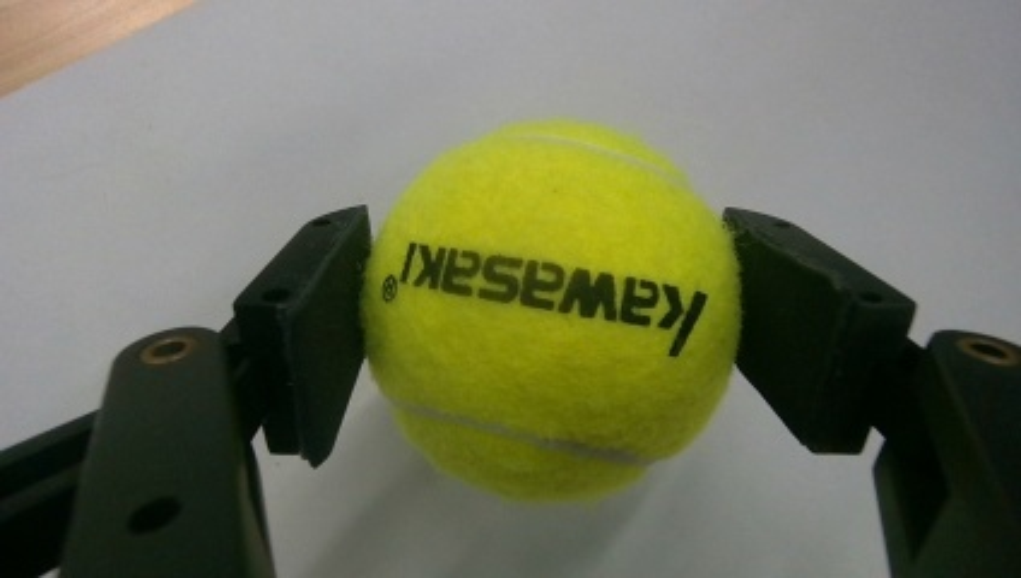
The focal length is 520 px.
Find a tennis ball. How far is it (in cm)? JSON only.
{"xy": [550, 295], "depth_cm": 8.1}
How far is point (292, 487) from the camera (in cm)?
12.6
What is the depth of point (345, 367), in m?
0.095
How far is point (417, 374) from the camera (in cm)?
8.8
